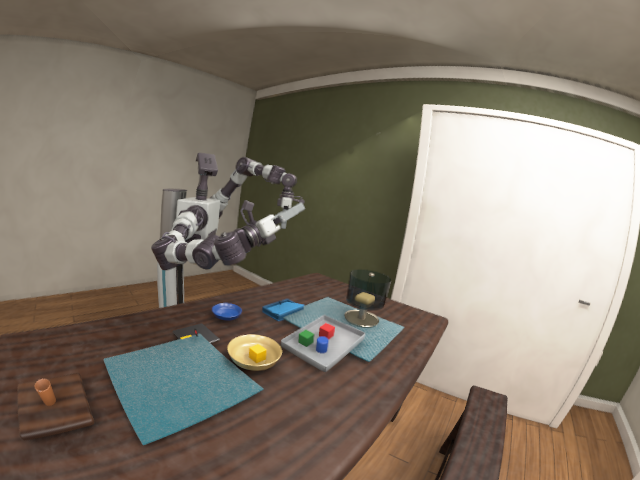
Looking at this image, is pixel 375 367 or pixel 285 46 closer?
pixel 375 367

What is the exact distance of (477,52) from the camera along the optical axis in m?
1.529

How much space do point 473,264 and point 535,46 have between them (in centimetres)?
175.8

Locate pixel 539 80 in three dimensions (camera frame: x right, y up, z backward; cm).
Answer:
(185.8, 135.0, -139.7)

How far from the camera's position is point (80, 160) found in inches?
74.27

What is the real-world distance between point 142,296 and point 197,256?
8.315 ft

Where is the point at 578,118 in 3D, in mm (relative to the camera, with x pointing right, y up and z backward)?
(2152, 1012, -1277)

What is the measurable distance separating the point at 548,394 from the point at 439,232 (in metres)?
1.558

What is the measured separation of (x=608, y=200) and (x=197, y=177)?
4.141 m

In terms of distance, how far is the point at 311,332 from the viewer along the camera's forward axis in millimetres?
955

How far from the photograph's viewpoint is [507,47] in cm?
129.1

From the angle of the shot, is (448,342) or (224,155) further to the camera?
(224,155)

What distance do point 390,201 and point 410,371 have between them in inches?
71.75

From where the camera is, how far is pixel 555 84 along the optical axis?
131.2 cm

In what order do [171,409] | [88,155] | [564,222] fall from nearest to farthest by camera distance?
[171,409], [564,222], [88,155]

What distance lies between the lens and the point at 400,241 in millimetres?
2393

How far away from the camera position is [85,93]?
1.689m

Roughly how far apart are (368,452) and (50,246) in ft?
11.141

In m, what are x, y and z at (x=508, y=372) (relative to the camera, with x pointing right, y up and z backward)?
(1.369, -0.962, -1.412)

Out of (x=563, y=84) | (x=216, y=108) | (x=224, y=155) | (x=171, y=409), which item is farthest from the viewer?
(x=224, y=155)

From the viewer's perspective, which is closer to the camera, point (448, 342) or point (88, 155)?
point (448, 342)

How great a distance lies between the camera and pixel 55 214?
1.770m

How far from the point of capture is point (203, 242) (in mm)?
675
